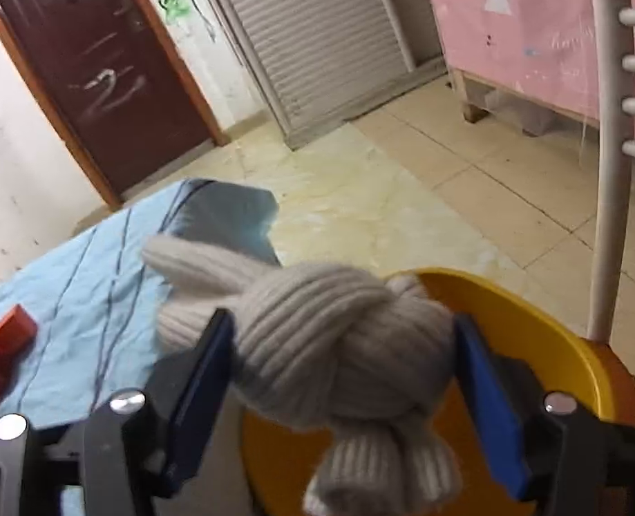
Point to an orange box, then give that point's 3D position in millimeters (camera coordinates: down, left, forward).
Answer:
(14, 326), at (57, 229, 259)

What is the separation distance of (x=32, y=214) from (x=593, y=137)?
8.733ft

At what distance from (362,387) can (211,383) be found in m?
0.038

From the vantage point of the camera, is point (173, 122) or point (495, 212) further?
point (173, 122)

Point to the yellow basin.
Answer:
(556,371)

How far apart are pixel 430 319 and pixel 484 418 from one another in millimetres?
32

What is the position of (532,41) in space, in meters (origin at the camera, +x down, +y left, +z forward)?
(-0.614, -0.615, 0.993)

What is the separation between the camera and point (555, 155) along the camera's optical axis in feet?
4.142

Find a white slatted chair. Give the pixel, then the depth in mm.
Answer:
[608,129], 269 mm

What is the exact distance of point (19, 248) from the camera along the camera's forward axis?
1.812 meters

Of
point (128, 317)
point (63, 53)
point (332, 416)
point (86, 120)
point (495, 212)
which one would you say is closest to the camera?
point (332, 416)

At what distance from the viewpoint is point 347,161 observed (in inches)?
69.68

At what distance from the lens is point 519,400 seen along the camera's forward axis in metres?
0.078

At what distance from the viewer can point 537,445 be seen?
0.229 ft

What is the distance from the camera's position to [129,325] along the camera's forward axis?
0.760ft

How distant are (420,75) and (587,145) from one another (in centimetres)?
116.6

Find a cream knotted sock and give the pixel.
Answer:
[335,357]

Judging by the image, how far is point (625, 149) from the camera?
0.266 meters

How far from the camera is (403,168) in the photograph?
1579mm

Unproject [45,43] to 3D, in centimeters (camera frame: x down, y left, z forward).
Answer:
(-120.0, 163.3, 189.2)

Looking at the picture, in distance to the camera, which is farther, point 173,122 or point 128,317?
point 173,122
